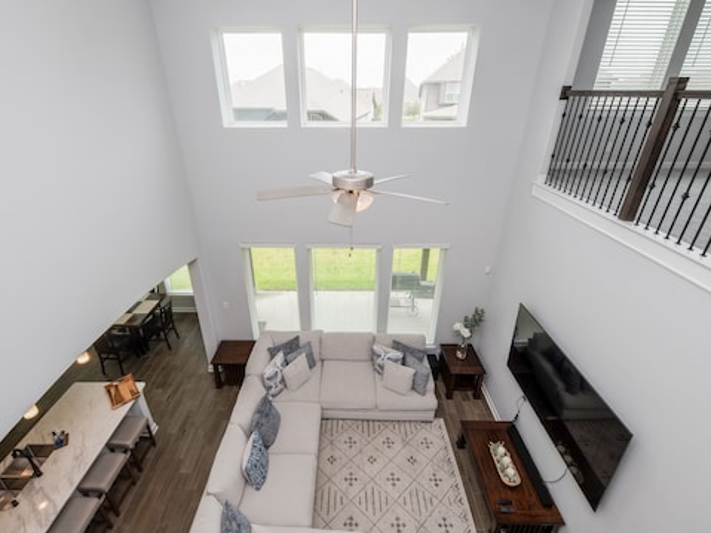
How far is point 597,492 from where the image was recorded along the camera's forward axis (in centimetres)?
315

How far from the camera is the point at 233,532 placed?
9.76 feet

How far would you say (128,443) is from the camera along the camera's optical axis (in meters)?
3.96

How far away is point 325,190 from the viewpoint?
7.02 ft

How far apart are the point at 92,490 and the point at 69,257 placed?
2561 mm

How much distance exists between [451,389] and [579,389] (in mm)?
2417

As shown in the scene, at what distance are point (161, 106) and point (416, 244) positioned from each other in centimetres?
415

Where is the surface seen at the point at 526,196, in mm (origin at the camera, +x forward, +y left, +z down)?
(4615, -2320, -981)

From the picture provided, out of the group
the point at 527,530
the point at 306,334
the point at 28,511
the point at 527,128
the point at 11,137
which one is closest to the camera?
the point at 11,137

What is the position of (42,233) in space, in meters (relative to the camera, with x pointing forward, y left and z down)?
(2.64, 2.60, -0.28)

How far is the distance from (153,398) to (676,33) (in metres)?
8.66

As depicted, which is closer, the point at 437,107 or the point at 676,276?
the point at 676,276

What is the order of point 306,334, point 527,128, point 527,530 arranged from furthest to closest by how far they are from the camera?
point 306,334
point 527,128
point 527,530

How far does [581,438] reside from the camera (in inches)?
131

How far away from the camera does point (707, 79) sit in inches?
163

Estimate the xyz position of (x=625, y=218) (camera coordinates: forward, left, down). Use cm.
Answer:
(290, -228, -42)

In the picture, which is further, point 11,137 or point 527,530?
point 527,530

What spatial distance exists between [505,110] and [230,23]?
3792mm

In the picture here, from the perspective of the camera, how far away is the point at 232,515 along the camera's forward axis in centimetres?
307

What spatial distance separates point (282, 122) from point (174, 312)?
5.32m

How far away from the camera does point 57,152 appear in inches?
108

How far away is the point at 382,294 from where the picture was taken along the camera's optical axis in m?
5.86
